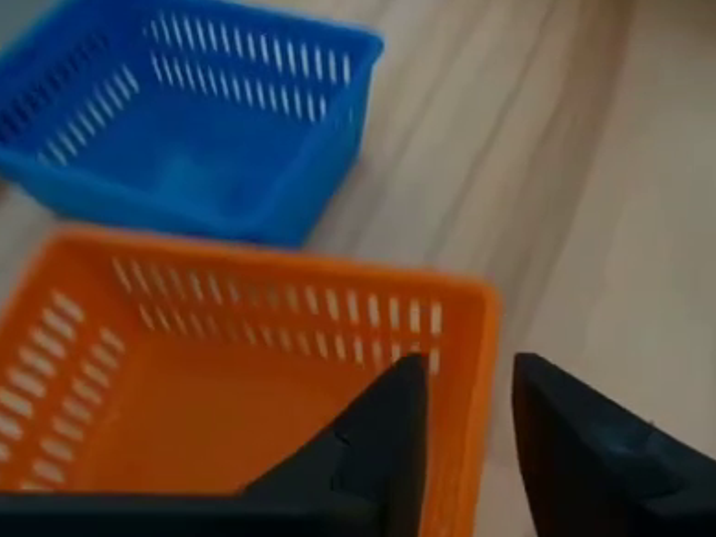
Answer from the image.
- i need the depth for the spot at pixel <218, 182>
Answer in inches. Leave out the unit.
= 11.5
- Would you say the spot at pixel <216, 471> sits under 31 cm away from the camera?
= Yep.
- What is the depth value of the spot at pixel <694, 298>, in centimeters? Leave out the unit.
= 23.0
